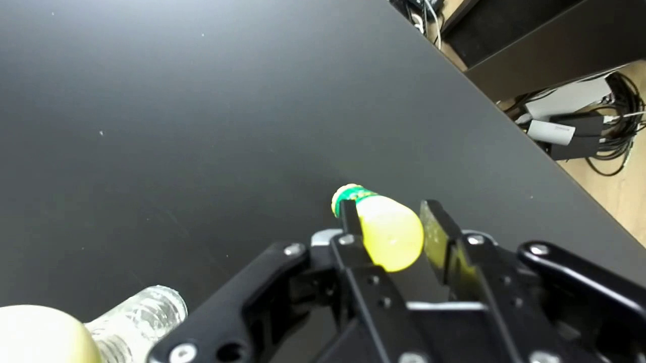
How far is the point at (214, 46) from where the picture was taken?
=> Approx. 29 centimeters.
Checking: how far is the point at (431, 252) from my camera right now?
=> Approx. 16 centimeters.
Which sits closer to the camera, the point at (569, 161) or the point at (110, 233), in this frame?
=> The point at (110, 233).
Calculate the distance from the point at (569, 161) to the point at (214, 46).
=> Approx. 112 centimeters.
